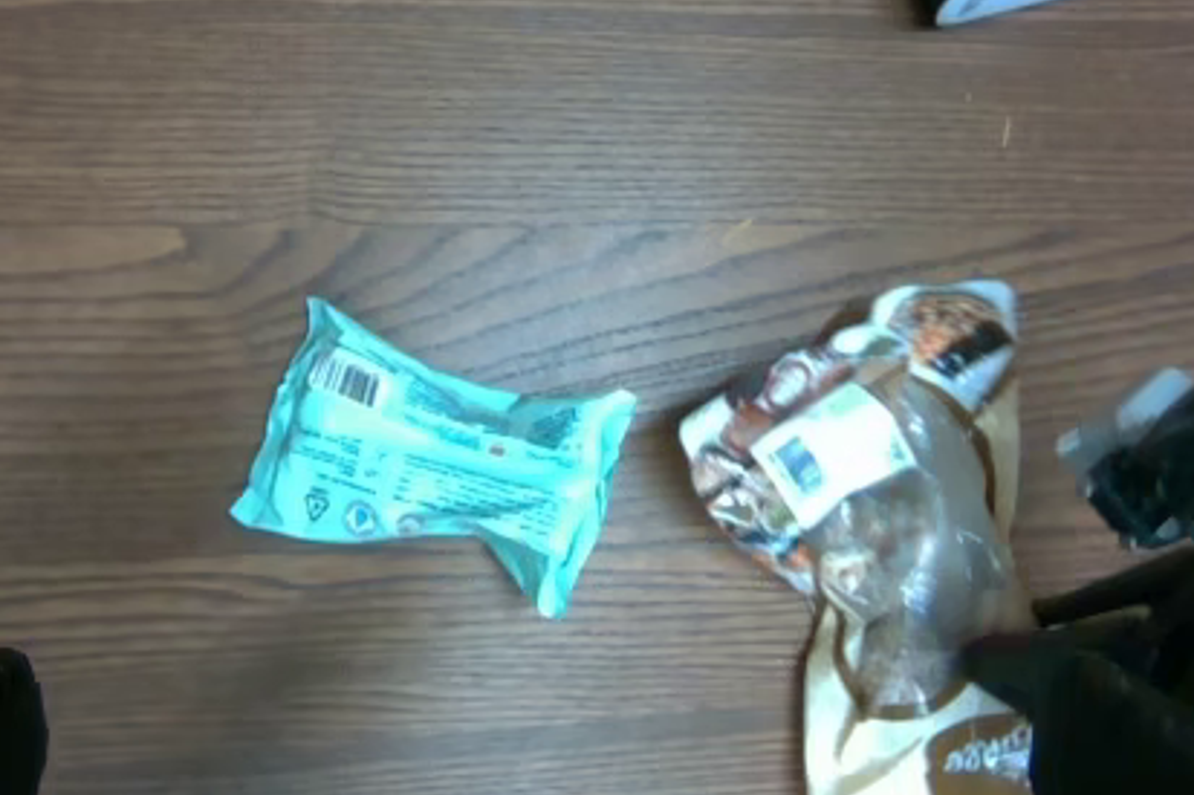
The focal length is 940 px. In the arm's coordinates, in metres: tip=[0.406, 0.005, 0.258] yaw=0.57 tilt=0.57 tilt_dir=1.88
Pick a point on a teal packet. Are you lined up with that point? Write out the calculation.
Teal packet: at (409, 455)
Where the gripper would land: (412, 533)
Gap right in the picture ~ -0.002 m
Gap up in the picture ~ 0.027 m
Picture right, in the arm's axes = (cos(yaw), sin(yaw)) = (cos(0.57), sin(0.57)) = (0.842, 0.540)
Picture up, in the arm's axes = (-sin(yaw), cos(yaw)) = (-0.540, 0.842)
Move = gap right * picture right + gap up * picture up = -0.002 * (0.842, 0.540) + 0.027 * (-0.540, 0.842) = (-0.016, 0.022) m
Goal = tip + move = (0.406, 0.005) + (-0.016, 0.022) = (0.390, 0.027) m
Distance to move = sqrt((-0.016)**2 + 0.022**2) = 0.027 m
Lined up (within 0.02 m)? 0.027 >= 0.02, so no
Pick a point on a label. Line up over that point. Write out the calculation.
Label: at (831, 452)
Where the gripper would land: (412, 533)
Gap right in the picture ~ 0.151 m
Gap up in the picture ~ 0.029 m
Picture right, in the arm's axes = (cos(yaw), sin(yaw)) = (cos(0.57), sin(0.57)) = (0.842, 0.540)
Picture up, in the arm's axes = (-sin(yaw), cos(yaw)) = (-0.540, 0.842)
Move = gap right * picture right + gap up * picture up = 0.151 * (0.842, 0.540) + 0.029 * (-0.540, 0.842) = (0.111, 0.106) m
Goal = tip + move = (0.406, 0.005) + (0.111, 0.106) = (0.517, 0.111) m
Distance to move = sqrt(0.111**2 + 0.106**2) = 0.153 m
Already lined up (within 0.02 m)? 0.153 >= 0.02, so no
